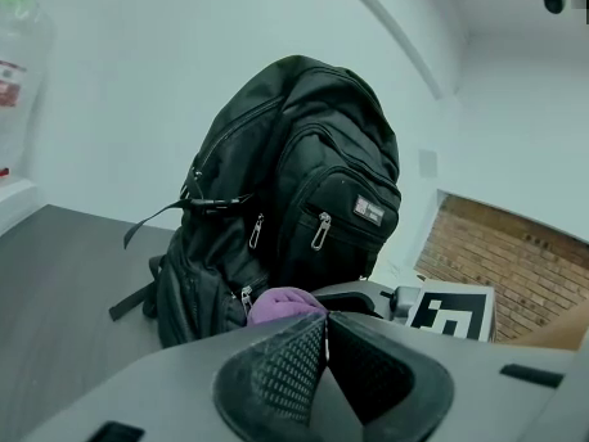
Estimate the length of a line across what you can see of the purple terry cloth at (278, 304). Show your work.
True size ≈ 7.2 cm
Endpoints: (251, 308), (314, 299)
Size in the image = √((314 - 251)² + (308 - 299)²) = 64 px
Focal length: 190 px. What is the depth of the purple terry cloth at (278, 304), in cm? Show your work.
Distance from the camera = focal length × true size / size in the image = 190 × 7.2 / 64 = 21.4 cm
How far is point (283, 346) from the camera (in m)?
0.068
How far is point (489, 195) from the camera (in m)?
1.125
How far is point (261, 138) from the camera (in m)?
0.241
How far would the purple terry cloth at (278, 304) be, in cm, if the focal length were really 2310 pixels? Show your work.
Distance from the camera = focal length × true size / size in the image = 2310 × 7.2 / 64 = 259.9 cm
